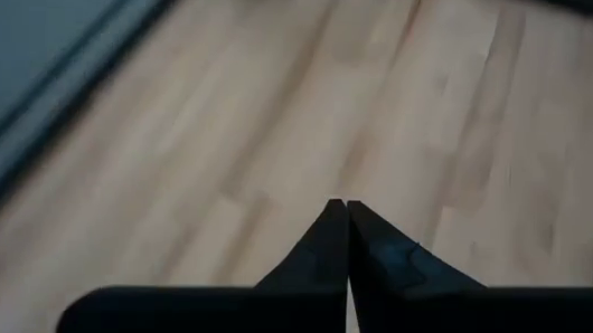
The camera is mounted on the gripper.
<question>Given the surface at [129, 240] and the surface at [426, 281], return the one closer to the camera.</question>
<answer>the surface at [426, 281]</answer>
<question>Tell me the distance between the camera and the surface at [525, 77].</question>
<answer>~53.5cm</answer>
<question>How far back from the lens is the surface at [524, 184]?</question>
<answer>~46.5cm</answer>
